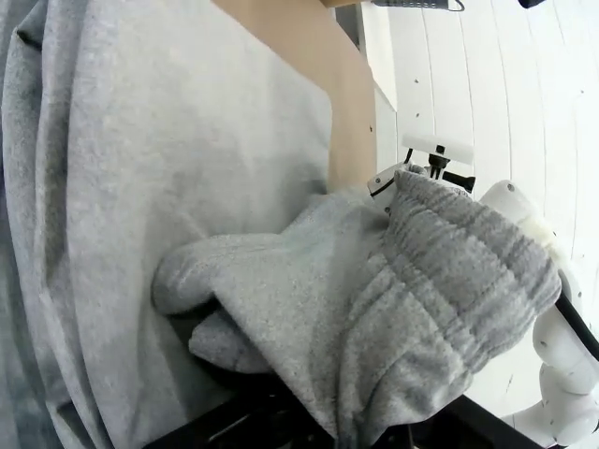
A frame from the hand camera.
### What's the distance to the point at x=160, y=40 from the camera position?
The camera is 13.9 cm from the point at x=160, y=40.

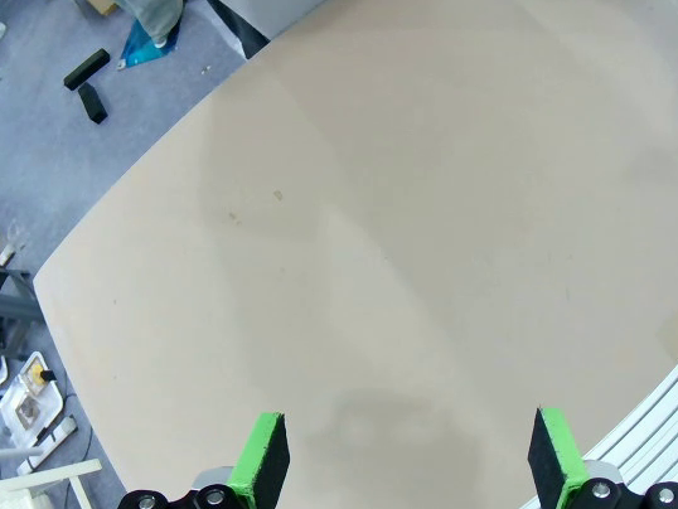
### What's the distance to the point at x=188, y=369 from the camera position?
The camera is 47.4 cm from the point at x=188, y=369.

